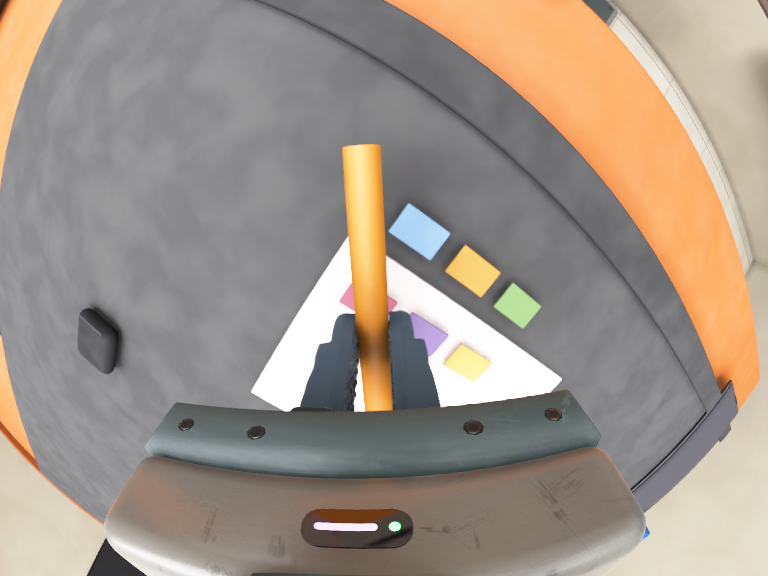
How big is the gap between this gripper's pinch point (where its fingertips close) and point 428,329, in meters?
0.07

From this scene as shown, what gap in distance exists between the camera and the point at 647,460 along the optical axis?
32.4 cm

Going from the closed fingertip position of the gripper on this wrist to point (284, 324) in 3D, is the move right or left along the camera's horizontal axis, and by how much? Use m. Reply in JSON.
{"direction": "left", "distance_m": 0.067}

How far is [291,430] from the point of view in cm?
6.7

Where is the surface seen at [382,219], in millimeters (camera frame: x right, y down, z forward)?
(-1, -28, 130)

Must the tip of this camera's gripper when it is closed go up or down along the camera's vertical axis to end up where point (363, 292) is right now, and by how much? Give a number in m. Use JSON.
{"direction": "up", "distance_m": 0.019}

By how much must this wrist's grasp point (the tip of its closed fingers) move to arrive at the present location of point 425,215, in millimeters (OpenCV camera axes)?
(31, -65, 29)

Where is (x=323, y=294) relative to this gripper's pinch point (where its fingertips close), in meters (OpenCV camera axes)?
(-0.036, -0.017, 0.051)

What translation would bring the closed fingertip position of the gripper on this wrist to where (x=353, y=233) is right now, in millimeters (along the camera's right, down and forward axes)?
(-7, -43, -33)

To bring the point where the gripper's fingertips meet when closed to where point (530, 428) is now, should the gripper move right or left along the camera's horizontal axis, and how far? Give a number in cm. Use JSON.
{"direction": "right", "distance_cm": 3.9}

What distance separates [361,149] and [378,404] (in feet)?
0.40

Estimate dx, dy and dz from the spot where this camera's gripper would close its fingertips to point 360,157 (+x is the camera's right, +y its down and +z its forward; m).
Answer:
(-0.004, -0.072, -0.046)

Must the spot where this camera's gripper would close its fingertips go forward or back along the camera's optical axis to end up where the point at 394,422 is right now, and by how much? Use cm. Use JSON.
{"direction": "back", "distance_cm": 9.3}

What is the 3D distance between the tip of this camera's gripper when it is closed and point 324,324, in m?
0.07

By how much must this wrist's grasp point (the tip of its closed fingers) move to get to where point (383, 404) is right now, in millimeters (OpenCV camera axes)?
(5, 40, -2)

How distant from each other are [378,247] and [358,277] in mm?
16

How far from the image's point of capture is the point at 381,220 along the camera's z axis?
0.426ft

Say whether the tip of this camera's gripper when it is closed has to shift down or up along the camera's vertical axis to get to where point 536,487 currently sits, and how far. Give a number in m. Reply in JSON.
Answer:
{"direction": "down", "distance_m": 0.016}

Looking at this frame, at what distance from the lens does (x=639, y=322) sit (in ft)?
0.76
